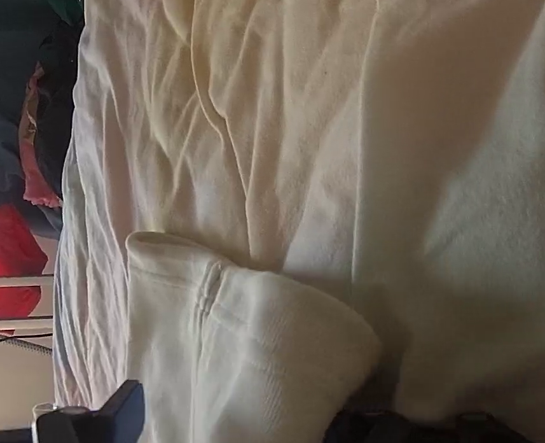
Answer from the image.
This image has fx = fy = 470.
the point at (x=355, y=429) z-depth: 9.8 centimeters.
real distance the point at (x=70, y=374) to the point at (x=199, y=117): 41.9 centimeters.
camera range to the point at (x=86, y=60): 47.2 centimeters.
foreground pick, the point at (x=70, y=374) vs the point at (x=199, y=117): The point at (x=199, y=117).
the point at (x=234, y=96) depth: 24.0 centimeters.
farther object (the point at (x=532, y=179) | the point at (x=204, y=6)): The point at (x=204, y=6).
Euclidean the point at (x=234, y=96)–the point at (x=355, y=429): 18.4 centimeters.
